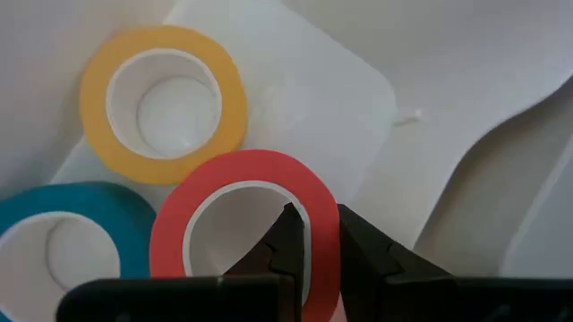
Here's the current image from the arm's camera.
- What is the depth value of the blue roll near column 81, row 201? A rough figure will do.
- Maybe 10 centimetres.
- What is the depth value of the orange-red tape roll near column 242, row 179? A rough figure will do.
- Maybe 10 centimetres.
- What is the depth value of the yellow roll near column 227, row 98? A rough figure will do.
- Maybe 12 centimetres.
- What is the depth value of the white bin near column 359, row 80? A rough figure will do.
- Maybe 14 centimetres.
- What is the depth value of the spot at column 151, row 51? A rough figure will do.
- Maybe 11 centimetres.
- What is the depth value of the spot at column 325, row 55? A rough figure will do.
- Maybe 14 centimetres.
